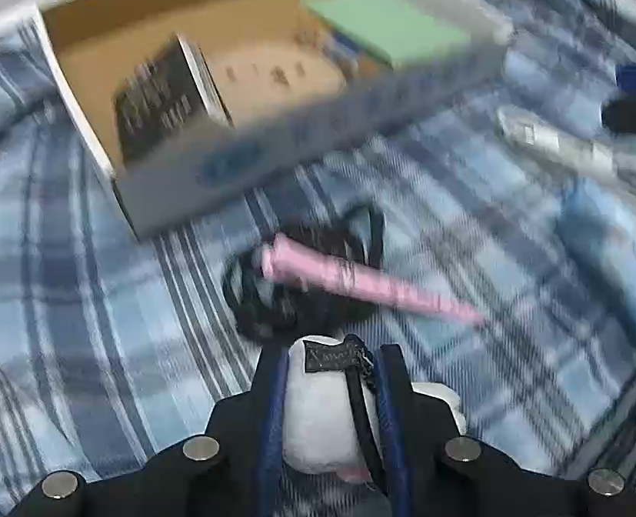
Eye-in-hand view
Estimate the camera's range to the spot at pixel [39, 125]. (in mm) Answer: about 224 millimeters
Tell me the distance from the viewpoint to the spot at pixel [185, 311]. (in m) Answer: about 0.170 meters
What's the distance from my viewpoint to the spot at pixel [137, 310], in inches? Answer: about 6.6 inches
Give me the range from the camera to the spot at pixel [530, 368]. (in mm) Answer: about 162 millimeters
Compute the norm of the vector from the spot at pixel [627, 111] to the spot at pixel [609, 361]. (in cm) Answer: about 10.5 centimeters
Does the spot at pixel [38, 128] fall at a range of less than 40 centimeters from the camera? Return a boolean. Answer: true
